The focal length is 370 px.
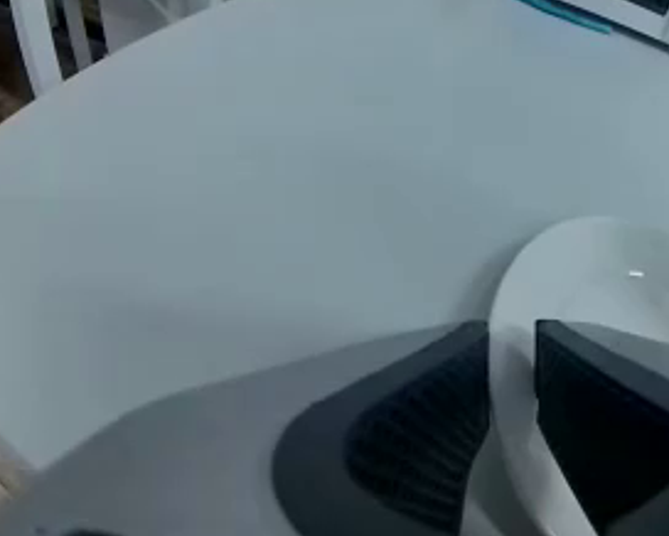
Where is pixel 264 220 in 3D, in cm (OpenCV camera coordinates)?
(-2.7, -1.8, 15.6)

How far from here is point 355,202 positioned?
161 mm

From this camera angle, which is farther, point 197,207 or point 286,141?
point 286,141

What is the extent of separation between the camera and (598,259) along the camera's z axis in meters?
0.12

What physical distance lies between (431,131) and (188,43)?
17.7 centimetres

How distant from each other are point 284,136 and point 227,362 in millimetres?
108

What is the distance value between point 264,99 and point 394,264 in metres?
0.12

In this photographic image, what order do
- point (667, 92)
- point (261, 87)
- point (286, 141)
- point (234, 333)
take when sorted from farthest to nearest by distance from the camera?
point (667, 92) > point (261, 87) > point (286, 141) > point (234, 333)

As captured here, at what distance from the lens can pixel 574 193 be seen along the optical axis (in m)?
0.16

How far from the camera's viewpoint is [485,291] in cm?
13.4

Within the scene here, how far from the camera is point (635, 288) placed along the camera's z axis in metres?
0.12

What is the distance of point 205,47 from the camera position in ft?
0.76

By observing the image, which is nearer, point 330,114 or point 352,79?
point 330,114

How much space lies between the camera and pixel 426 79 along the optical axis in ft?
0.73

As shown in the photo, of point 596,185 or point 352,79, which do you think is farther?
point 352,79

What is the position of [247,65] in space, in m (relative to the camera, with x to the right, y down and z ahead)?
(-0.062, -0.118, 0.221)

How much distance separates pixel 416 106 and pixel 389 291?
12.3 cm

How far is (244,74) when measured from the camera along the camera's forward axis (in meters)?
0.21

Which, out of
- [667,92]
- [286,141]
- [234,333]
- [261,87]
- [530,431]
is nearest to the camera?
[530,431]

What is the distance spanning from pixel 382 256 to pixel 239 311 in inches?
2.08

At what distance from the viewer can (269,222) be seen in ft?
0.51

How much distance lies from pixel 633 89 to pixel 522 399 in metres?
0.33

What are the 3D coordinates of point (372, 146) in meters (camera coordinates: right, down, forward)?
(0.016, -0.059, 0.182)
